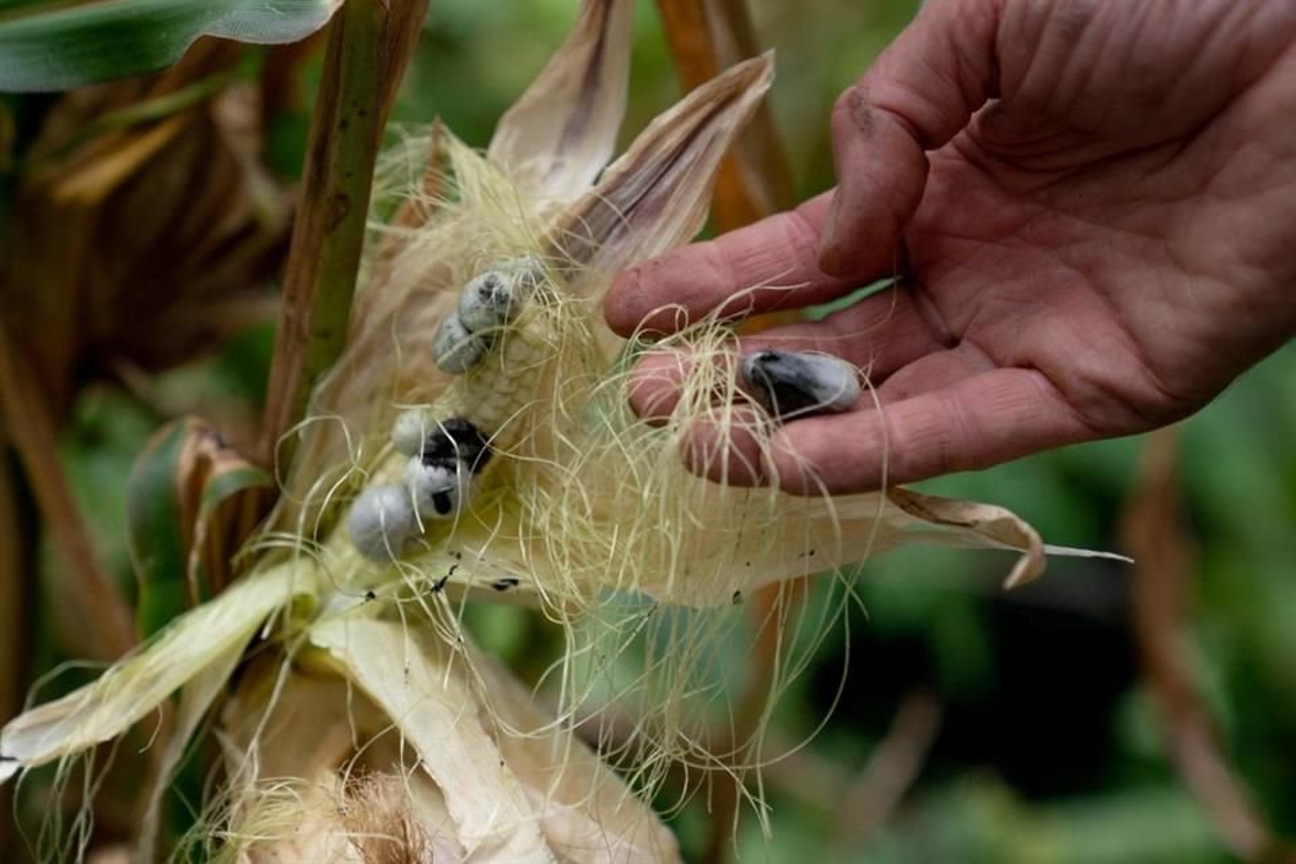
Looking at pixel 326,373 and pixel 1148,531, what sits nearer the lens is pixel 326,373.
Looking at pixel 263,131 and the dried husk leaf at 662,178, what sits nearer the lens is the dried husk leaf at 662,178.
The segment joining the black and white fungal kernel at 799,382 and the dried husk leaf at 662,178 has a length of 65 millimeters.
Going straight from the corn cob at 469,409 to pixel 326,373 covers 41 millimeters.
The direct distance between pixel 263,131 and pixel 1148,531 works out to 296 millimeters.
